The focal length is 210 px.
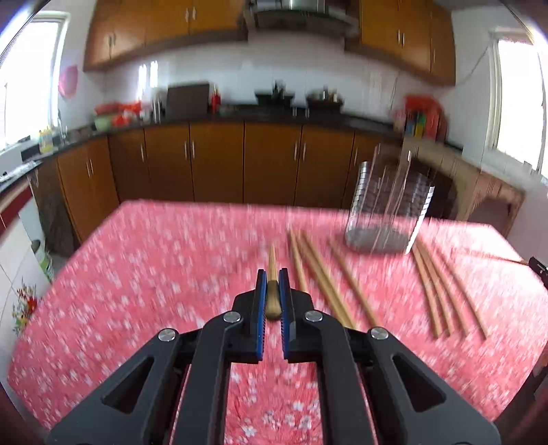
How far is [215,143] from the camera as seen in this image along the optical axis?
1.31 meters

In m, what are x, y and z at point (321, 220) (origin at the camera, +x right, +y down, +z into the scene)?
(0.098, -0.004, 0.424)

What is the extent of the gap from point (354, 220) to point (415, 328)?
0.688ft

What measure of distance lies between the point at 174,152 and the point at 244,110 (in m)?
0.66

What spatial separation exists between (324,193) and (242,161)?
64.0 centimetres

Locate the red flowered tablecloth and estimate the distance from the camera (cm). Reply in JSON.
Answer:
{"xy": [154, 274], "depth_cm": 26.1}

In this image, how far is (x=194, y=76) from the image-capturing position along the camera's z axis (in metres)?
1.49

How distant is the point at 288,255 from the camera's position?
0.33 m

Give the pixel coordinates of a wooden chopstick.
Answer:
(273, 265)

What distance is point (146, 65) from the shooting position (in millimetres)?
1359

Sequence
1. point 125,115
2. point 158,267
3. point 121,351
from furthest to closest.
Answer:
1. point 125,115
2. point 158,267
3. point 121,351

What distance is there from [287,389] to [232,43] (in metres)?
2.15

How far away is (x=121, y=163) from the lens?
1.33 m

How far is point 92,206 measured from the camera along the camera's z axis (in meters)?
1.13

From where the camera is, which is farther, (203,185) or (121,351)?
(203,185)

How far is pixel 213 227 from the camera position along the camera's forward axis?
14.80 inches

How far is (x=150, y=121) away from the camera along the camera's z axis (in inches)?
51.60

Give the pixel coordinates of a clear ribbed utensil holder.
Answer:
(388, 208)

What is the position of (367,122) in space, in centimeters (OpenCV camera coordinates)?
(89.9, -95.8, 171.8)

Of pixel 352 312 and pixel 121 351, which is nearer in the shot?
pixel 121 351
